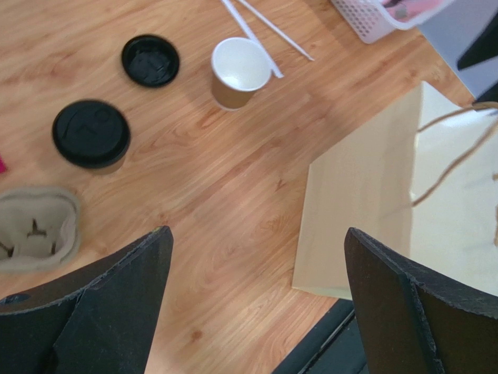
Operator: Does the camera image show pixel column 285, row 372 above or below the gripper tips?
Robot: below
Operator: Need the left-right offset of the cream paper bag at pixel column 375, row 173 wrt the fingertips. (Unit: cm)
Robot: right by 12.6 centimetres
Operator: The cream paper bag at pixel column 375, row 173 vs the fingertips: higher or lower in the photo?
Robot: higher
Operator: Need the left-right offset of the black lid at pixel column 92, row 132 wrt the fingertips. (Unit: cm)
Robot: left by 20.1 centimetres
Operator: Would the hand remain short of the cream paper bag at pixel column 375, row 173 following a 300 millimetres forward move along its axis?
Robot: no
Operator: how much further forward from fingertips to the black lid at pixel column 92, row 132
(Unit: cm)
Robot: 23.2 centimetres
